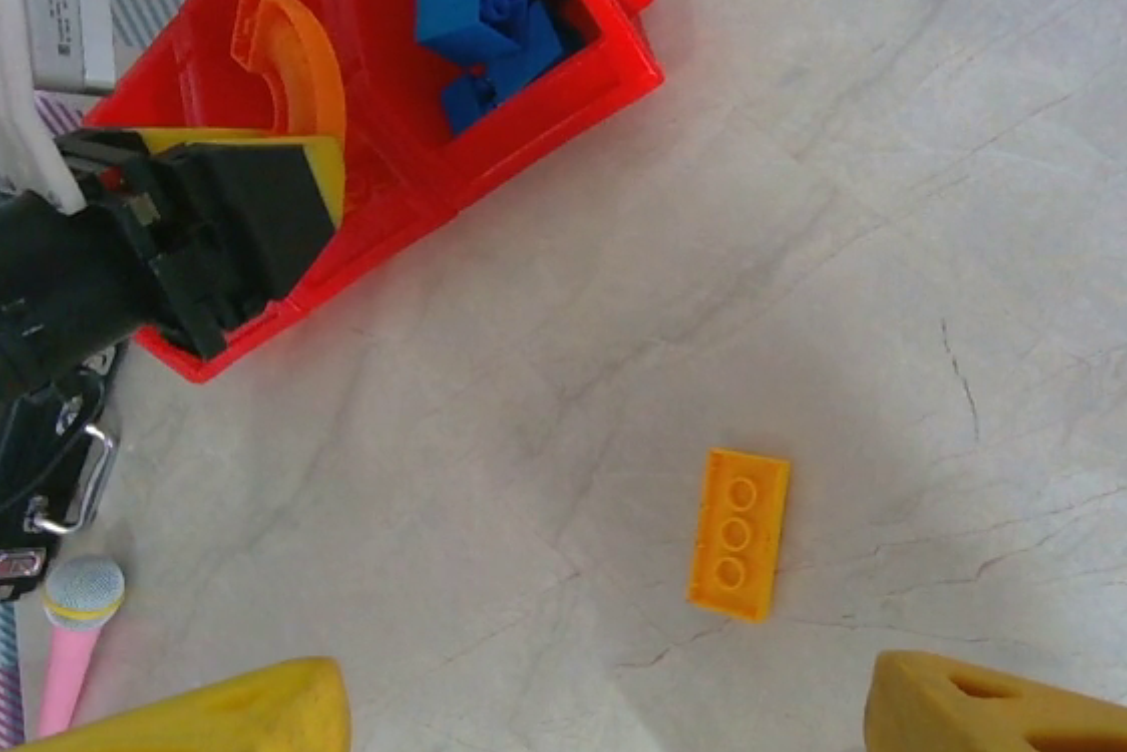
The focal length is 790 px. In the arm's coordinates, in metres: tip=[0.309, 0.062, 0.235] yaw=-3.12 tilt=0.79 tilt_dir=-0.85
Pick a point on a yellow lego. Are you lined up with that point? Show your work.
Yellow lego: at (742, 508)
Where the gripper would land, going straight down: (943, 557)
Gap right in the picture ≈ -0.071 m
Gap up in the picture ≈ 0.018 m
Picture right, in the arm's axes = (cos(yaw), sin(yaw)) = (cos(-3.12), sin(-3.12)) = (-1.000, -0.022)
Picture up, in the arm's axes = (-sin(yaw), cos(yaw)) = (0.022, -1.000)
Move = gap right * picture right + gap up * picture up = -0.071 * (-1.000, -0.022) + 0.018 * (0.022, -1.000) = (0.071, -0.016) m
Target = tip + move = (0.309, 0.062) + (0.071, -0.016) = (0.380, 0.046) m
Length of the move = sqrt(0.071^2 + (-0.016)^2) = 0.073 m
Lined up (within 0.02 m)? 0.073 >= 0.02, so no
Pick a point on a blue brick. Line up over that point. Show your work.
Blue brick: at (470, 23)
Where the gripper would land, going straight down: (943, 557)
Gap right in the picture ≈ -0.161 m
Gap up in the picture ≈ 0.223 m
Picture right, in the arm's axes = (cos(yaw), sin(yaw)) = (cos(-3.12), sin(-3.12)) = (-1.000, -0.022)
Picture up, in the arm's axes = (-sin(yaw), cos(yaw)) = (0.022, -1.000)
Move = gap right * picture right + gap up * picture up = -0.161 * (-1.000, -0.022) + 0.223 * (0.022, -1.000) = (0.166, -0.219) m
Target = tip + move = (0.309, 0.062) + (0.166, -0.219) = (0.475, -0.157) m
Length of the move = sqrt(0.166^2 + (-0.219)^2) = 0.275 m
Lined up to begin with (within 0.02 m)? 0.275 >= 0.02, so no
